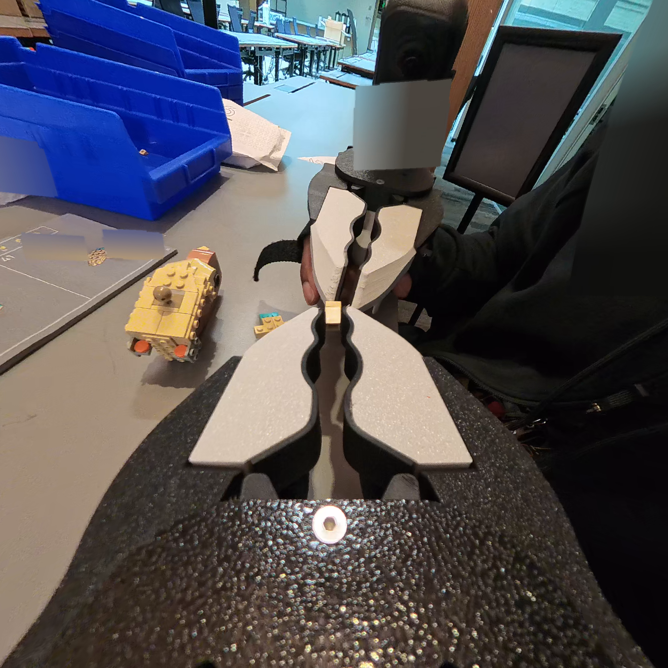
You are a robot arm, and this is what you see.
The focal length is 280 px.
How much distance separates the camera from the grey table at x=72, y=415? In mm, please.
168
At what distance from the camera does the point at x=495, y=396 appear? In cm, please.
26.6
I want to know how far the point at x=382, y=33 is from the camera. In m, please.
0.151
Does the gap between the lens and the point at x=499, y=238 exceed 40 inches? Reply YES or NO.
NO
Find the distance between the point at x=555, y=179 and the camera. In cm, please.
30.4
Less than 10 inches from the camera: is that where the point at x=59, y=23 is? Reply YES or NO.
NO
